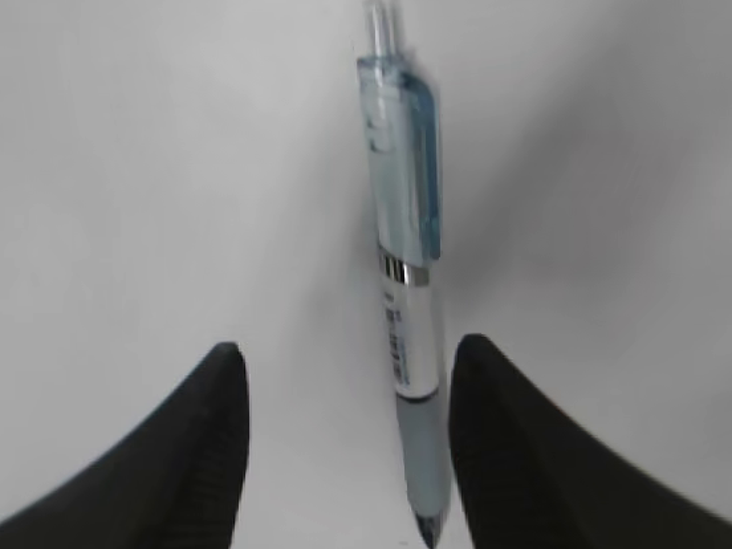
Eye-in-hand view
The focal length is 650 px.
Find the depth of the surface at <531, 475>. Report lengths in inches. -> 3 inches
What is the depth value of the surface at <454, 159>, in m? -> 0.15 meters
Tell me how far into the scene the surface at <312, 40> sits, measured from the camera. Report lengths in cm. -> 14 centimeters
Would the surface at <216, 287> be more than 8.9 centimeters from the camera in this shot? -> Yep
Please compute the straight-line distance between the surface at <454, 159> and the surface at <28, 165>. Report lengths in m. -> 0.10 meters
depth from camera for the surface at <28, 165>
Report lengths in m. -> 0.16 meters
